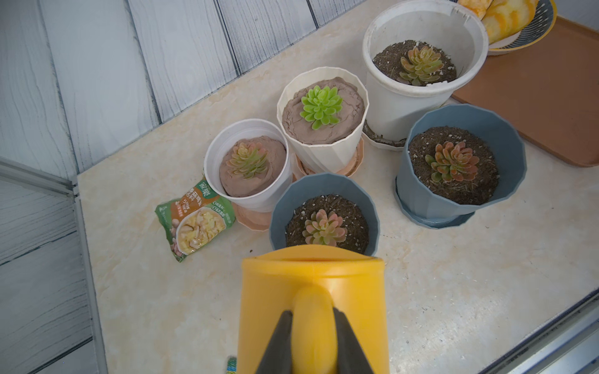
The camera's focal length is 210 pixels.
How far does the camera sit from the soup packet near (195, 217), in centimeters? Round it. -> 41 cm
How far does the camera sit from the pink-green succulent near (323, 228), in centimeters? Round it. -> 29 cm
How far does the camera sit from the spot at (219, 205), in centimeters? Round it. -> 41 cm
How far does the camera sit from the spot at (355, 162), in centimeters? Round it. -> 40 cm
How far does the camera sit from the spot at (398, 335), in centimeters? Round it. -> 32 cm
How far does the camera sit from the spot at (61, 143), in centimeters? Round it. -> 46 cm
